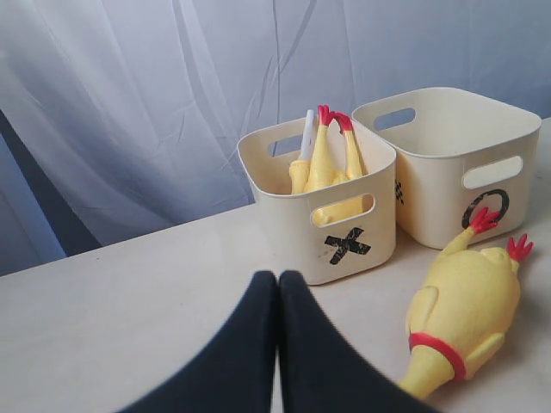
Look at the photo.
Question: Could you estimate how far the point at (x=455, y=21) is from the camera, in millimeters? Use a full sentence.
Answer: Relative to the camera, the point at (x=455, y=21) sits at a depth of 846 mm.

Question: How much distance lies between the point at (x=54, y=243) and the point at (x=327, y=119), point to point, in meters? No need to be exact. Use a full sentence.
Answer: The vector from the point at (x=54, y=243) to the point at (x=327, y=119) has a length of 0.82 m.

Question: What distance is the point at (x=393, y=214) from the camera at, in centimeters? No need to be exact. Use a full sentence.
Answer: Seen from the camera, the point at (x=393, y=214) lies at a depth of 53 cm.

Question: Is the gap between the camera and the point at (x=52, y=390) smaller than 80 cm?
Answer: Yes

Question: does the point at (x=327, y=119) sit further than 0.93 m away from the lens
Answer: No

